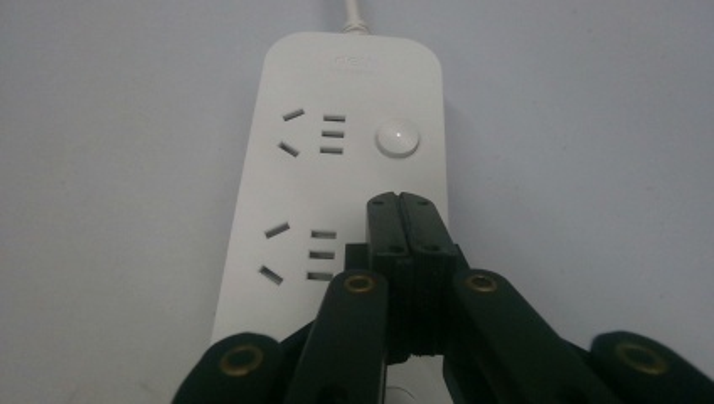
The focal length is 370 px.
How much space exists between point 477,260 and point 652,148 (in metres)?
0.102

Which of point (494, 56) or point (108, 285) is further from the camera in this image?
point (494, 56)

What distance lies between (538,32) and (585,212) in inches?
3.92

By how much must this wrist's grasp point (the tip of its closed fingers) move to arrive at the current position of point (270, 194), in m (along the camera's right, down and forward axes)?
(-0.036, -0.009, 0.003)

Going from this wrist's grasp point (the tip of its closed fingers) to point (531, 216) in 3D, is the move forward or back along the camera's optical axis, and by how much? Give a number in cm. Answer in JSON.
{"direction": "forward", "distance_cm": 3.8}

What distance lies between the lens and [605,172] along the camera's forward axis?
0.159m

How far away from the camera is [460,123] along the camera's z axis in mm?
165

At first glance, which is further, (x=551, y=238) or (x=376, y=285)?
(x=551, y=238)

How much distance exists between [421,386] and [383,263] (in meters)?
0.030

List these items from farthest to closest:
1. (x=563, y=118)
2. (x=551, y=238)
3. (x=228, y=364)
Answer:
(x=563, y=118), (x=551, y=238), (x=228, y=364)

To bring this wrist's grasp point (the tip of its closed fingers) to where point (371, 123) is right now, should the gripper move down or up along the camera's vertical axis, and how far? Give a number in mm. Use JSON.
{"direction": "up", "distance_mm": 33}

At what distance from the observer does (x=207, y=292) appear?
0.438ft

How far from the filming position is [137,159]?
0.500 feet

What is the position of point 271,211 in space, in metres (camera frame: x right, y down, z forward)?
(-0.026, 0.003, 0.113)

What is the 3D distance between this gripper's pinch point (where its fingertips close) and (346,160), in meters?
0.025

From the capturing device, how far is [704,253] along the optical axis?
0.148m

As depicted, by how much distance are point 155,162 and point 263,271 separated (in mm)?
82

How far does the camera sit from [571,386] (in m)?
0.048

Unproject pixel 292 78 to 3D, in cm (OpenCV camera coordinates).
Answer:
(-2.3, -4.5, 13.3)

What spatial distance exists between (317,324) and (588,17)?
0.727 feet

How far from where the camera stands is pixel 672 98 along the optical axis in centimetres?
17.7

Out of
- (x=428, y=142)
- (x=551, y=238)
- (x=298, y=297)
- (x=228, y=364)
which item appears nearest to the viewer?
(x=228, y=364)

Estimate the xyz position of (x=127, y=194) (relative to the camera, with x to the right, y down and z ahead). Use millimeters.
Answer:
(-92, -3, 146)

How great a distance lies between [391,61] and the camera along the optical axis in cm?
13.7

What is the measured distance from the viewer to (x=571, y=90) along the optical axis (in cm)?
17.6

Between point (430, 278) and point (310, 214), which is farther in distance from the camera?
point (310, 214)

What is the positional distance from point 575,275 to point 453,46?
0.393 ft
